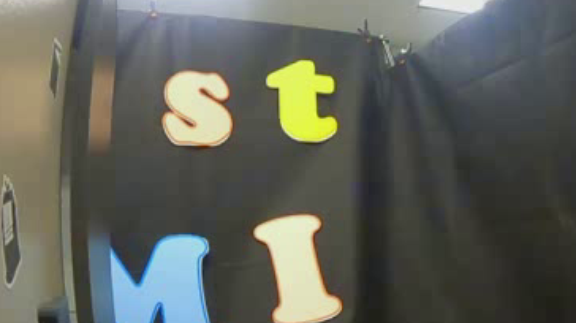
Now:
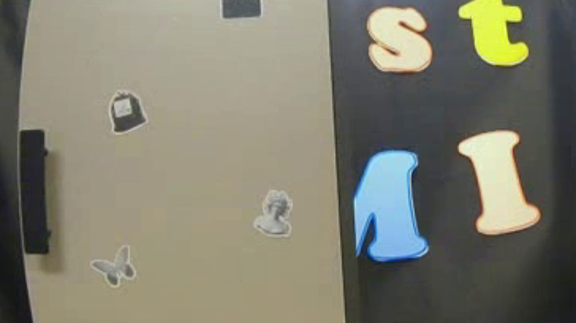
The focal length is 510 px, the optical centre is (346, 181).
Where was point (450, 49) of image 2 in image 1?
[252, 122]
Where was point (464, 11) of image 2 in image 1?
[272, 80]
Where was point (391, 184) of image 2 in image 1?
[179, 271]
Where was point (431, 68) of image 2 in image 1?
[229, 143]
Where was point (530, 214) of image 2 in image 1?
[331, 306]
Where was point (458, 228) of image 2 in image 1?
[252, 320]
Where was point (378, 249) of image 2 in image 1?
out of view
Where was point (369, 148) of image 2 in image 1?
[156, 231]
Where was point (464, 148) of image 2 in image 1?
[260, 233]
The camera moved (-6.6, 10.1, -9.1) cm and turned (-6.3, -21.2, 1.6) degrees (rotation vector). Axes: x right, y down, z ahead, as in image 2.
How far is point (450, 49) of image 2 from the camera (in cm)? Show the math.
Match in image 1: (252, 122)
Lens distortion: too large to triangulate
Depth by eye ≈ 139.2 cm
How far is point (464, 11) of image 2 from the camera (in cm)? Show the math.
Match in image 1: (272, 80)
Lens distortion: too large to triangulate
Depth by eye ≈ 142.7 cm
